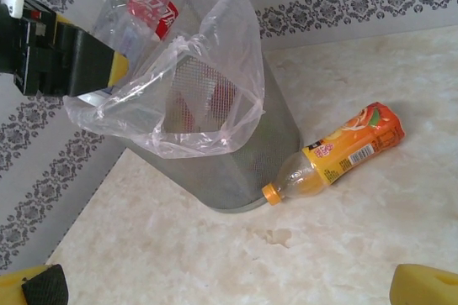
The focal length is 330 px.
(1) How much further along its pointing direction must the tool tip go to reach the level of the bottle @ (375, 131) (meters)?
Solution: about 0.33 m
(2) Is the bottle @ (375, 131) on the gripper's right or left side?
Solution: right
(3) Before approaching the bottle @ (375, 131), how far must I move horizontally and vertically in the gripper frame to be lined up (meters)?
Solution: 0.19 m right, then 0.08 m down
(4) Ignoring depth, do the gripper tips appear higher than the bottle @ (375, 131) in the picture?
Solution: no
